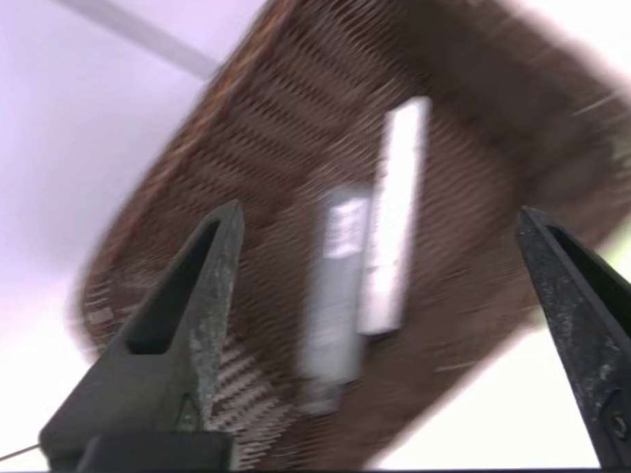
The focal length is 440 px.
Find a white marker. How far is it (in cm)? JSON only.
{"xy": [395, 211], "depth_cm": 29.1}
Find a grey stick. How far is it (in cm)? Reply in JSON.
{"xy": [334, 294], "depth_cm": 29.2}
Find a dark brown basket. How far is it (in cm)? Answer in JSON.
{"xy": [454, 136], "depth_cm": 28.2}
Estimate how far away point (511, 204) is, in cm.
26.7
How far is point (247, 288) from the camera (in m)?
0.34
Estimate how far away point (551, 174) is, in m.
0.23
